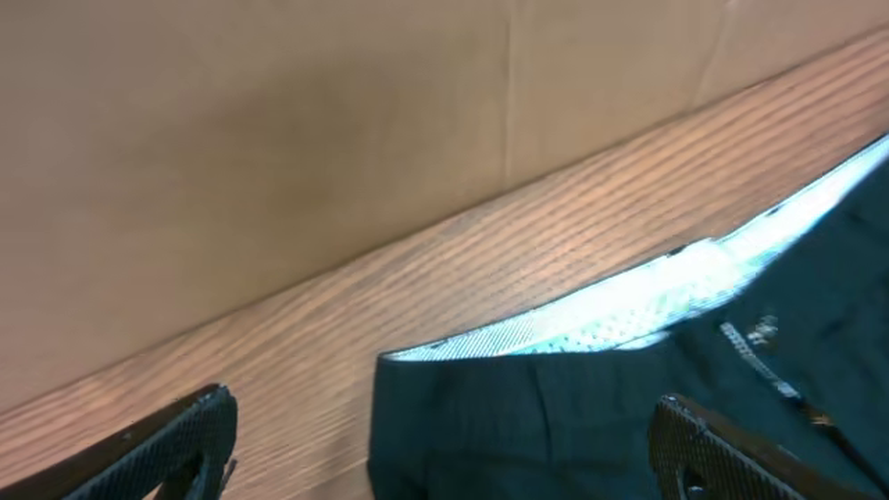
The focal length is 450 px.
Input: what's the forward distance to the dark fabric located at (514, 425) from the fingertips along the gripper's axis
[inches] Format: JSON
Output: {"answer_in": 4.3}
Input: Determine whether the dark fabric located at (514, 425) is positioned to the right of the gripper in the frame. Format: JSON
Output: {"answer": true}
